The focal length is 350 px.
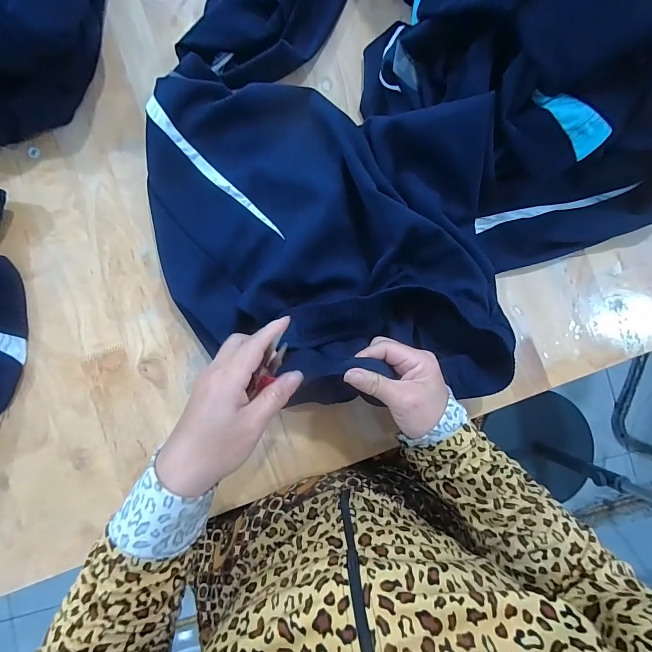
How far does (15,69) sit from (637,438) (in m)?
1.674

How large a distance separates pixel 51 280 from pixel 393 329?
0.382 metres

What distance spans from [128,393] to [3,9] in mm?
354

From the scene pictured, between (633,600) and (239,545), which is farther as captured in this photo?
(239,545)

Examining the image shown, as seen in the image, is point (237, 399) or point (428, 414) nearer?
point (237, 399)

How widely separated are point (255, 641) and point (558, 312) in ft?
1.403

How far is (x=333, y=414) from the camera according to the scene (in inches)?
15.40

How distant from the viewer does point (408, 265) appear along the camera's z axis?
382 mm

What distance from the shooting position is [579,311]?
1.363ft

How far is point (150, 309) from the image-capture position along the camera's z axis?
15.32 inches

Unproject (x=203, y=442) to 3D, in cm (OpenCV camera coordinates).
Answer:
(-8.3, 7.9, 23.7)

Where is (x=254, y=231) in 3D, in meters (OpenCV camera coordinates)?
(-0.078, -0.102, 0.379)

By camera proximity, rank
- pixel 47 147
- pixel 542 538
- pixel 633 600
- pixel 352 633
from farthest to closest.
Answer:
1. pixel 47 147
2. pixel 542 538
3. pixel 633 600
4. pixel 352 633

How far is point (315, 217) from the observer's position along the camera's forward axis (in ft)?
1.169

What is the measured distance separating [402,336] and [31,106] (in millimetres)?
453

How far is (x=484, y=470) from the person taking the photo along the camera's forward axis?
296 millimetres

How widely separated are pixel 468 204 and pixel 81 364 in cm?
45.6

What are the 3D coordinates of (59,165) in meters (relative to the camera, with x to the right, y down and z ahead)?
(-0.304, -0.184, 0.398)

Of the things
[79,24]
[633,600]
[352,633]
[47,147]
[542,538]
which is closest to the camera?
[352,633]

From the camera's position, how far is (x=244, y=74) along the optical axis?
0.395m

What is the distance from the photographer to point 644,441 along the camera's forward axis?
115.4cm

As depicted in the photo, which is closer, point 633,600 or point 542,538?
point 633,600

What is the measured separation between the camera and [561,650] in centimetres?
18.7
